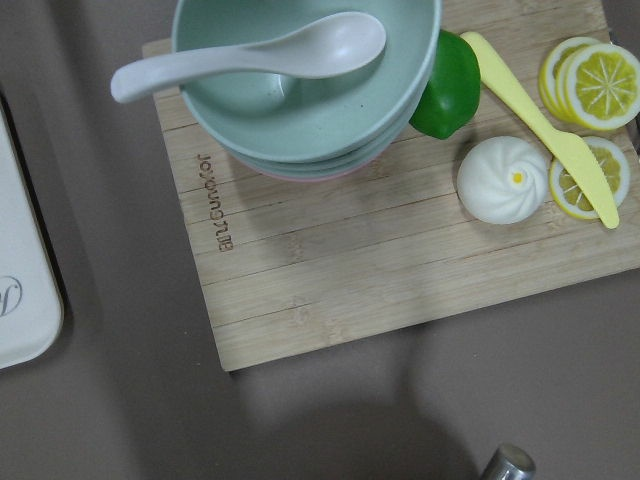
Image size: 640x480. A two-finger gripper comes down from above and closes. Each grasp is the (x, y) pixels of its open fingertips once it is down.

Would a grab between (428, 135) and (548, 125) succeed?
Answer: No

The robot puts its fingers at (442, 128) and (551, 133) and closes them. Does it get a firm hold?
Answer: No

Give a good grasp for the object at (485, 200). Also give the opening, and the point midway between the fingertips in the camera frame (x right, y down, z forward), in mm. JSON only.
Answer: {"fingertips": [[482, 125], [508, 238]], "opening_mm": 81, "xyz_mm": [123, -40, 325]}

